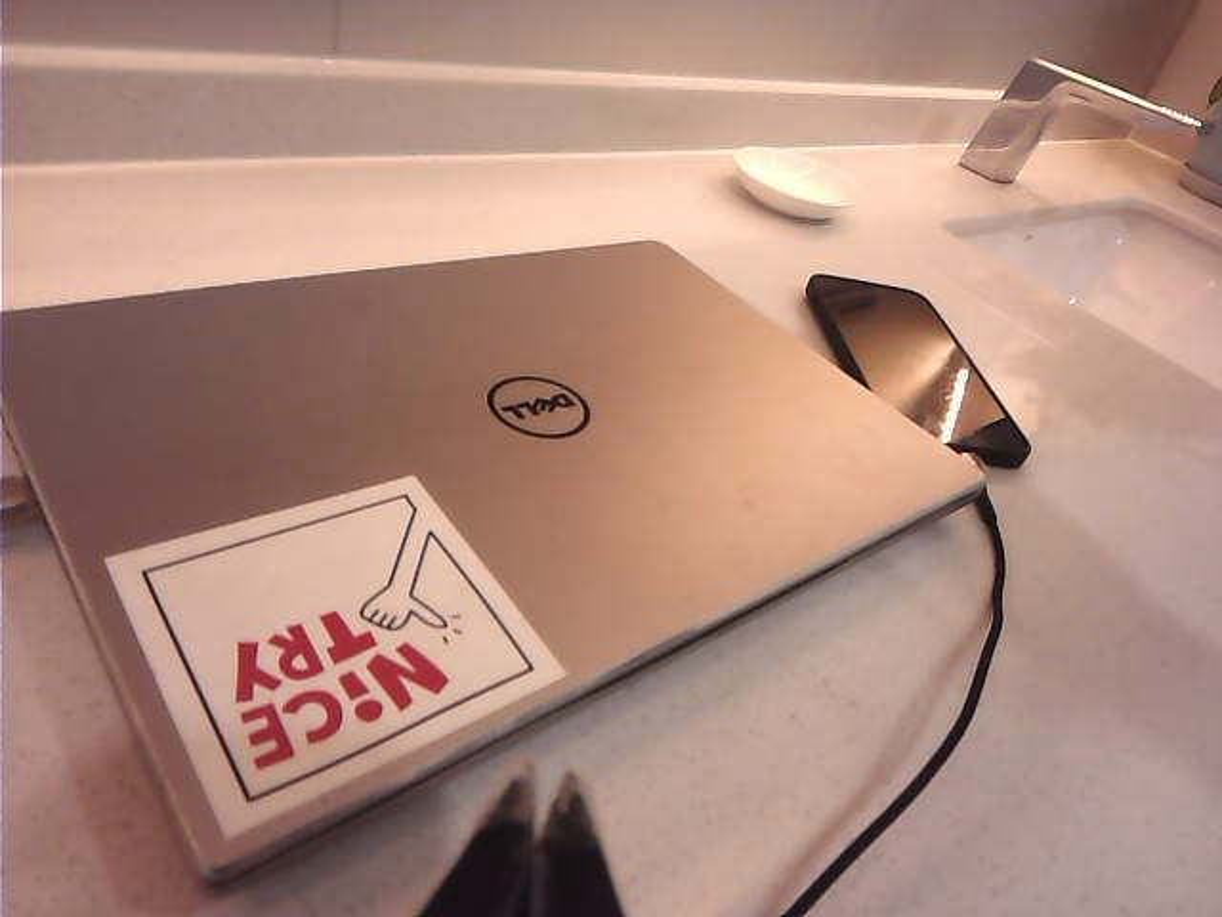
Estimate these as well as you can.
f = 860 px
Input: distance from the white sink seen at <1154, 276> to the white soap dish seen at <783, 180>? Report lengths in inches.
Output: ~13.7 inches
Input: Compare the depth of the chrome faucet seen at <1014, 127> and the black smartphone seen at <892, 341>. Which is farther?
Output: My answer is the chrome faucet.
